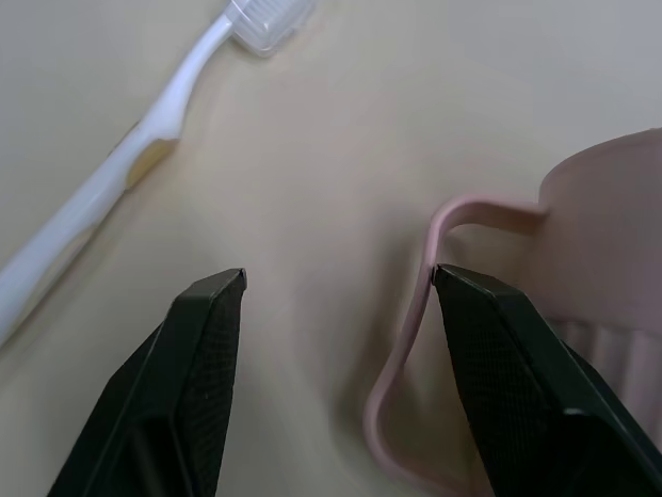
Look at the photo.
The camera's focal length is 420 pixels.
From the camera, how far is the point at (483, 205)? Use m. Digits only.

0.108

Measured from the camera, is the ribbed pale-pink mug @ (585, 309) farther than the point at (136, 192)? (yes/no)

no

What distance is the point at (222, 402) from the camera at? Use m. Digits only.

0.076

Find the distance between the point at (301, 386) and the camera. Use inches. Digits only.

4.6

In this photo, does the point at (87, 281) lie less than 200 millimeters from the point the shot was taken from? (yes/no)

yes

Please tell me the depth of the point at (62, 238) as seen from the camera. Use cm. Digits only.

11.7

